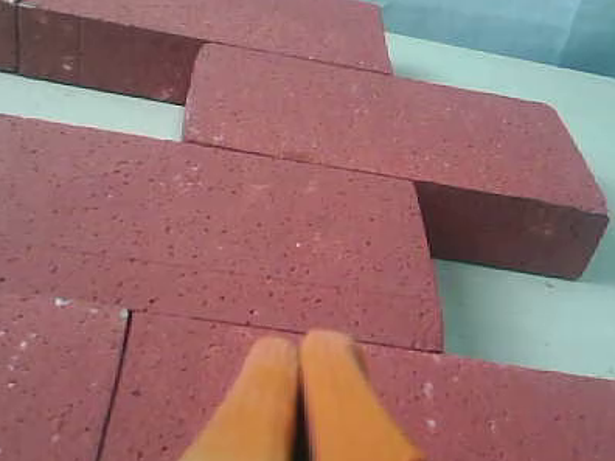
In camera coordinates, the point at (x=140, y=190) has a depth of 35.0 centimetres.
Along the camera's viewing axis, the point at (x=334, y=62) is 49.6 centimetres out.
Measured point to point, the point at (x=334, y=62) and the point at (x=0, y=359) are 30.5 centimetres apart.
From where the picture was taken, the point at (x=424, y=67) is about 63.7 centimetres away.
Along the camera's viewing axis, the point at (x=215, y=318) is 29.7 centimetres out.
Of the point at (x=281, y=210) and the point at (x=0, y=359), nearest the camera position is the point at (x=0, y=359).
In camera coordinates, the point at (x=517, y=346) has a depth of 39.3 centimetres.
